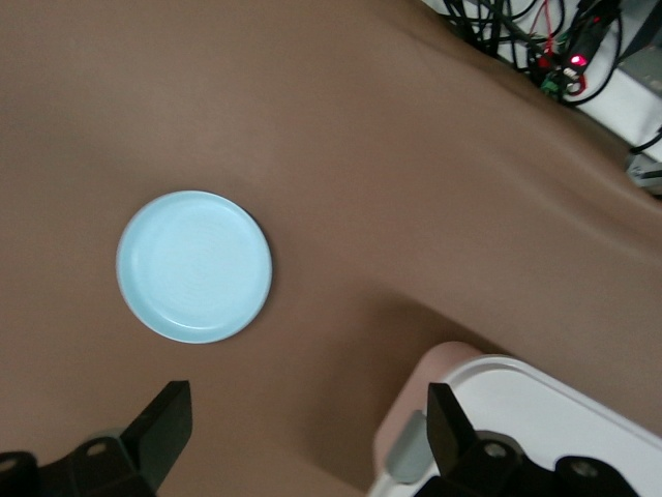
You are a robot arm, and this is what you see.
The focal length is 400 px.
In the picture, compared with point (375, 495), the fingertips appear higher.
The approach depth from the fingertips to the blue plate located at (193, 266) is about 13 inches.
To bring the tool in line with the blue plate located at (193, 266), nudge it left.
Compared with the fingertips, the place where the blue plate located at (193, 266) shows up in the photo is higher.
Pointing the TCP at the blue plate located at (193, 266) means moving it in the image up.
